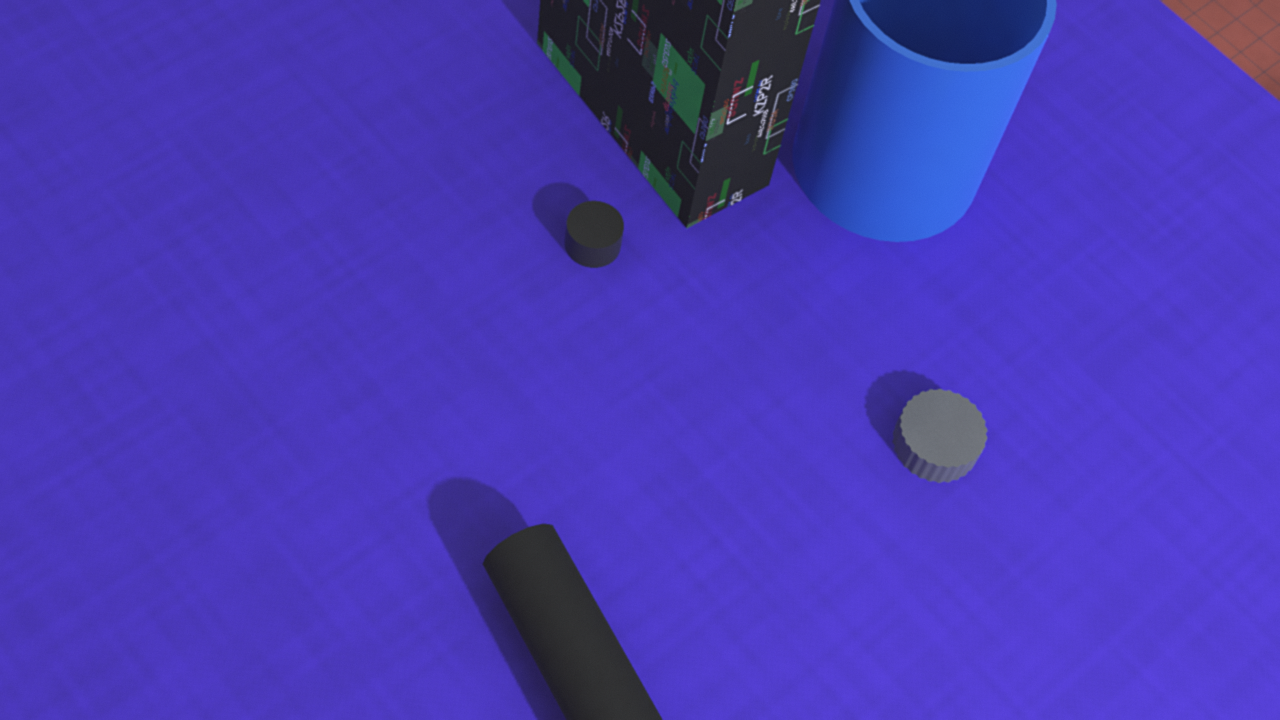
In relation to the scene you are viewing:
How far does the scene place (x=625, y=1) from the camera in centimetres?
56.8

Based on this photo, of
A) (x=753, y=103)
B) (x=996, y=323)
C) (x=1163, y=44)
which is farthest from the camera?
(x=1163, y=44)

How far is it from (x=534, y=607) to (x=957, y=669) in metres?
0.135

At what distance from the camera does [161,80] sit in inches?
24.42

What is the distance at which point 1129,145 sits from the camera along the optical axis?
0.650 m

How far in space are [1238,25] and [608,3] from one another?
4.204ft

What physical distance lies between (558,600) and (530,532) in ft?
0.076

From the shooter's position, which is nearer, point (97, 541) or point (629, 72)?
point (97, 541)

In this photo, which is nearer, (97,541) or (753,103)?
(97,541)

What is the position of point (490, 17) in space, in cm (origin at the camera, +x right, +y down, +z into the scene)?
(-5.6, -12.9, 65.0)

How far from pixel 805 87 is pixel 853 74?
0.090 meters

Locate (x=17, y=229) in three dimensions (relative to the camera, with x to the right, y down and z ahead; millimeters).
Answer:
(-210, -44, 583)

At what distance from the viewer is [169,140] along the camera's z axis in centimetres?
60.8

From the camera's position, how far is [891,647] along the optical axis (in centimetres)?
53.9

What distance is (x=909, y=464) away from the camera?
56.9cm

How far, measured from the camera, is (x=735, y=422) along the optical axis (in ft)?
1.882

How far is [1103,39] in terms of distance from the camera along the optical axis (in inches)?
26.60
